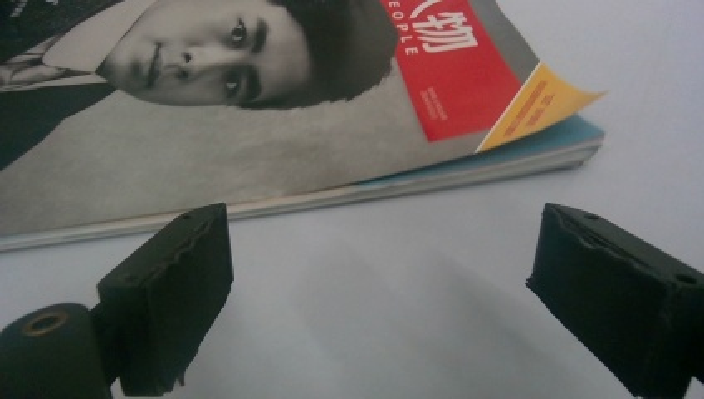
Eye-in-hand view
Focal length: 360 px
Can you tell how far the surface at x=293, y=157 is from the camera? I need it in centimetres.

~15.0 centimetres

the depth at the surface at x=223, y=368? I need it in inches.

~4.3 inches

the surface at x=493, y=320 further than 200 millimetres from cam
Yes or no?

no

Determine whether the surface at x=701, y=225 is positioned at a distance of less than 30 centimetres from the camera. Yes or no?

yes

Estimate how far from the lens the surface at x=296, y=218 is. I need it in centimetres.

~13.7 centimetres

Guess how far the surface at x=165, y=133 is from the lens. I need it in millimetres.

~158 millimetres

